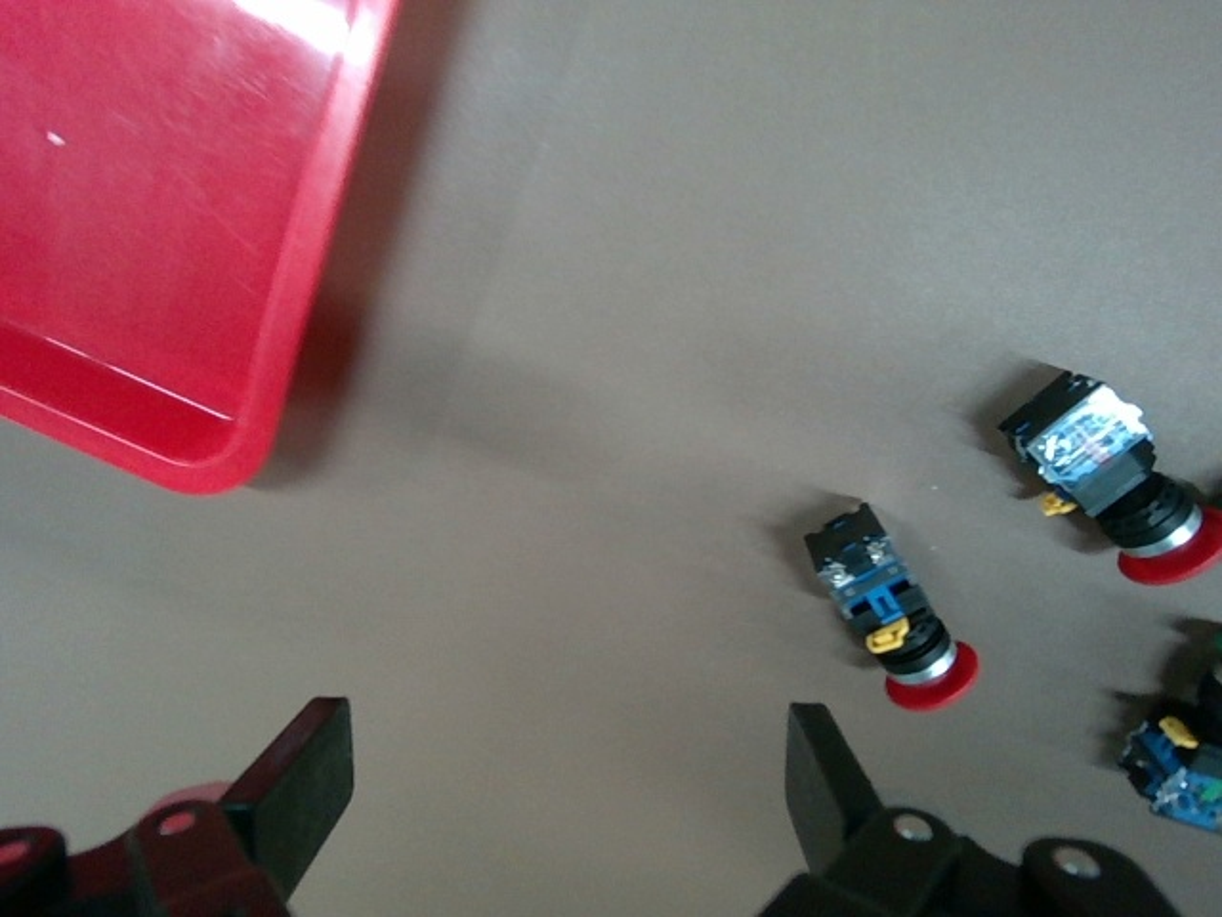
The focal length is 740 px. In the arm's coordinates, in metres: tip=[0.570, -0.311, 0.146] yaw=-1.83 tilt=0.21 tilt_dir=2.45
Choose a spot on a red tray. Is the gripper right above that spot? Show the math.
Red tray: pixel (180, 134)
Going straight down, the gripper lands at: (624, 513)
Offset right in the image ≈ -0.164 m
Offset up in the image ≈ 0.152 m
Image right, in the arm's axes = (cos(yaw), sin(yaw)) = (cos(-1.83), sin(-1.83)) = (-0.256, -0.967)
Image up, in the arm's axes = (-sin(yaw), cos(yaw)) = (0.967, -0.256)
Move = offset right × image right + offset up × image up = -0.164 × (-0.256, -0.967) + 0.152 × (0.967, -0.256) = (0.189, 0.120) m
New position = tip + move = (0.570, -0.311) + (0.189, 0.120) = (0.759, -0.191) m
Length of the move = √(0.189² + 0.120²) = 0.224 m
Lined up (within 0.02 m)? 0.224 ≥ 0.02, so no
